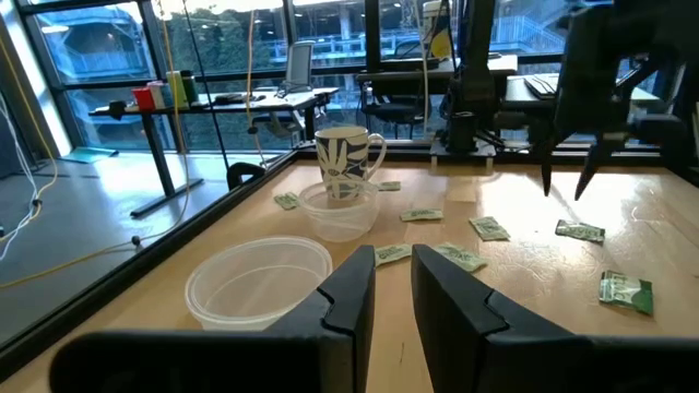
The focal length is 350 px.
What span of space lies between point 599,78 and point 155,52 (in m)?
4.025

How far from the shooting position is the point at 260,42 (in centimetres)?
325.7

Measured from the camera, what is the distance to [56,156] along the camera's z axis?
3824 millimetres

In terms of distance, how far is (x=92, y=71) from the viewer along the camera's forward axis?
144.87 inches

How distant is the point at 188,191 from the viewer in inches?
119.85

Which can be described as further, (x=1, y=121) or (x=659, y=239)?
(x=1, y=121)

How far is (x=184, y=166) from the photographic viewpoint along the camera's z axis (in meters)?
3.449

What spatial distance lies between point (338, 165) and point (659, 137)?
0.392 metres

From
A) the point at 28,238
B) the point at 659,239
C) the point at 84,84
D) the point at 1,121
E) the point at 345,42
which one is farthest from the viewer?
the point at 84,84

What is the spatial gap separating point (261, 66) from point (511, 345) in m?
3.645

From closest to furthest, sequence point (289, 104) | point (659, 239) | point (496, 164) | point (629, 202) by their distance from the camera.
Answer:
point (659, 239) → point (629, 202) → point (496, 164) → point (289, 104)

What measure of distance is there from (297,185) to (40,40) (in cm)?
461.5

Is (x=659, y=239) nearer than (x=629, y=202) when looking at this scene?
Yes

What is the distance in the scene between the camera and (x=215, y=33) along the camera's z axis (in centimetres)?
324.5

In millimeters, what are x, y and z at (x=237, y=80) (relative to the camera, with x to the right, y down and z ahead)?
(-1110, -1153, 3393)

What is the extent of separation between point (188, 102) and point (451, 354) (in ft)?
7.963

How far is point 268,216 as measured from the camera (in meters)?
0.546

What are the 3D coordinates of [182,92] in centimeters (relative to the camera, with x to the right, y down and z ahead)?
(-104.2, -66.1, 215.6)

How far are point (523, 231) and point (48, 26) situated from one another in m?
4.892

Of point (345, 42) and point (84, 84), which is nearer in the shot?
point (345, 42)

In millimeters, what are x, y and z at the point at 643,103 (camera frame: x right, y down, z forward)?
(582, -193, 699)

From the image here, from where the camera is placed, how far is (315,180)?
2.246 ft

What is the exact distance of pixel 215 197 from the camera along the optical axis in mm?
2927
